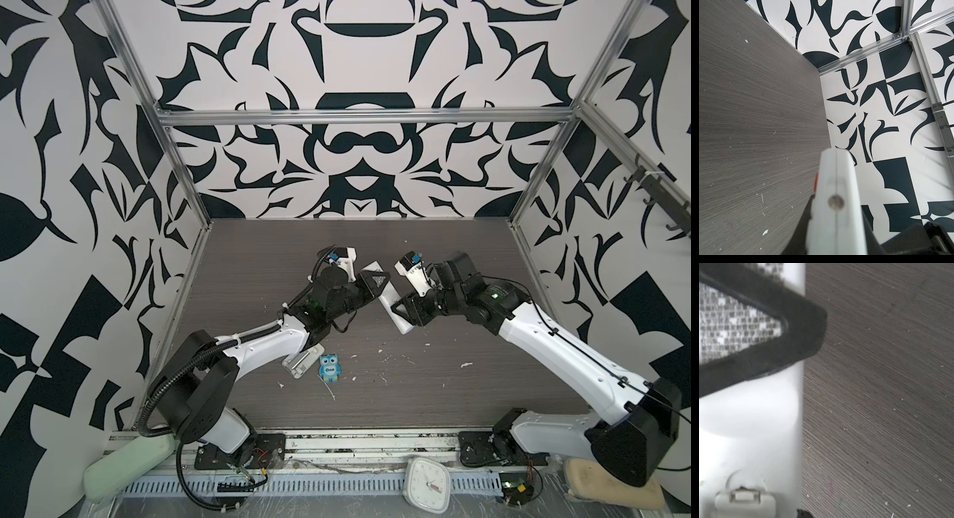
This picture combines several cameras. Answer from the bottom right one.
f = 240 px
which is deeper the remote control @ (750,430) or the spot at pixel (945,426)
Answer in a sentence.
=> Comparing the spot at pixel (945,426) and the remote control @ (750,430), the more distant object is the spot at pixel (945,426).
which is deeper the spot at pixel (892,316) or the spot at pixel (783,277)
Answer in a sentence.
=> Comparing the spot at pixel (783,277) and the spot at pixel (892,316), the more distant object is the spot at pixel (892,316).
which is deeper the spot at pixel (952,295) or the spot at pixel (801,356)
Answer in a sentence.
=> Comparing the spot at pixel (801,356) and the spot at pixel (952,295), the more distant object is the spot at pixel (952,295).
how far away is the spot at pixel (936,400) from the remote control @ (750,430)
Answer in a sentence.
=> In the real scene, the remote control @ (750,430) and the spot at pixel (936,400) are separated by 277 mm, point to point.
